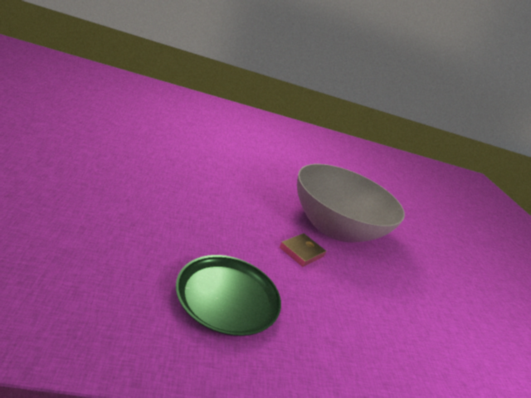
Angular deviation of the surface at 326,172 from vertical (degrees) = 15
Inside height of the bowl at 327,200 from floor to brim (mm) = 84
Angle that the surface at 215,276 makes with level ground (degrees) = 0
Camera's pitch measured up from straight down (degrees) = 62
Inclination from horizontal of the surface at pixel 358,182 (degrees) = 74
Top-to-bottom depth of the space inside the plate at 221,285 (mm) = 11
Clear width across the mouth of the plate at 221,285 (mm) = 150
